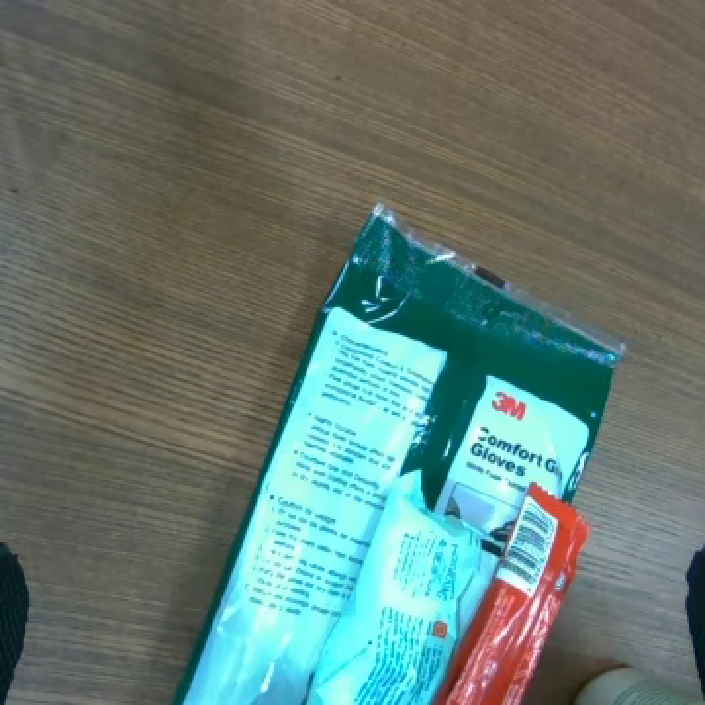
In this picture, the red tube pack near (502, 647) is left of the gripper or right? Tell me briefly.
The red tube pack? right.
Determine the axial distance between the fingertips and the red tube pack. Answer in a sentence.
That'd be 7.9 cm.
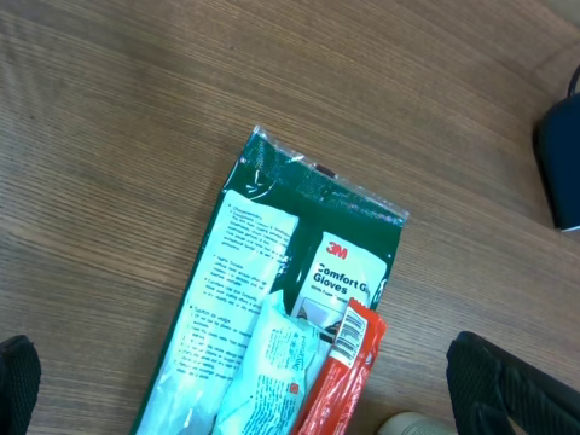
In this picture, the red tube pack is left of the gripper or right? Tell me briefly.
The red tube pack? right.
Determine the axial distance between the fingertips and the red tube pack. Answer in a sentence.
That'd be 8.1 cm.
